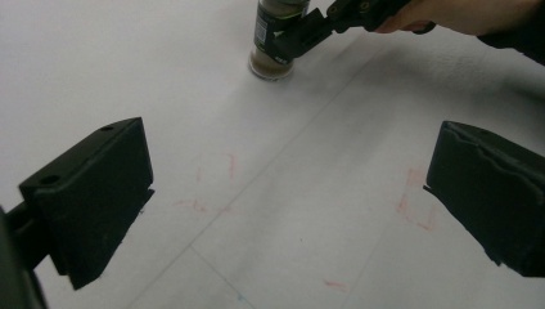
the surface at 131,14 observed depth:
10.4 inches
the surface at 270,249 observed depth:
6.8 inches
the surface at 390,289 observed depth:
6.8 inches
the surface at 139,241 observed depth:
6.5 inches
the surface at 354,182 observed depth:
8.2 inches
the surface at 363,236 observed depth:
7.4 inches
